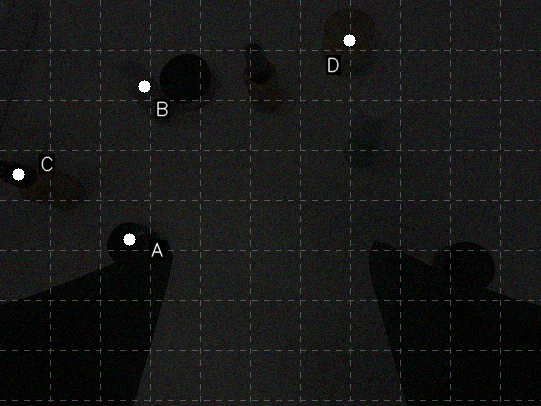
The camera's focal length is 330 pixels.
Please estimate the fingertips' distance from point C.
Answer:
roughly 297mm
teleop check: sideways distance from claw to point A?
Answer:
I'd say 146mm left.
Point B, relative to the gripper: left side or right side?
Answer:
Left.
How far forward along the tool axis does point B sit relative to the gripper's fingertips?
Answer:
Around 230mm to go.
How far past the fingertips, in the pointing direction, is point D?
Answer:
Around 281mm forward.
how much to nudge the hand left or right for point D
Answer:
Something like 86mm right.
